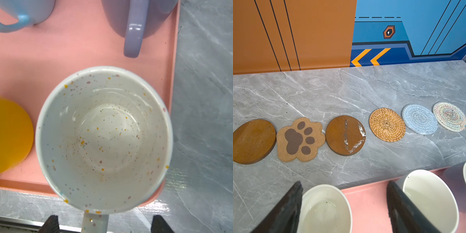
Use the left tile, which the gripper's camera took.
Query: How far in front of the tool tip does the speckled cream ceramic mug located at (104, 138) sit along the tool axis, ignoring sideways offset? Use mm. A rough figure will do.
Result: ~106 mm
